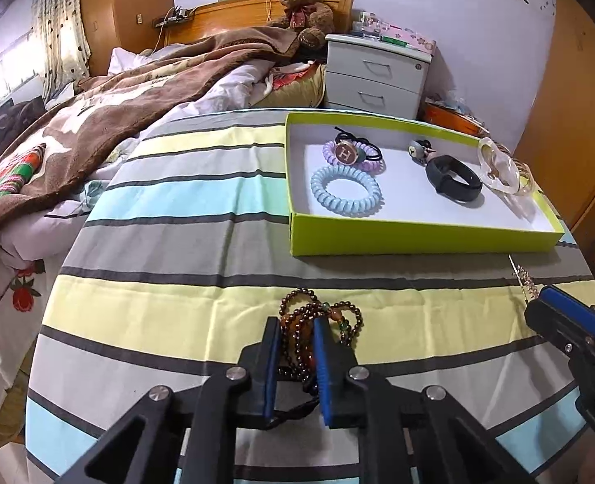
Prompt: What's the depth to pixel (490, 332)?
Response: Approximately 12 centimeters.

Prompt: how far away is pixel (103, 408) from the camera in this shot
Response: 9 centimeters or so.

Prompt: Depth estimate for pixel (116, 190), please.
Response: 20 centimeters from the camera.

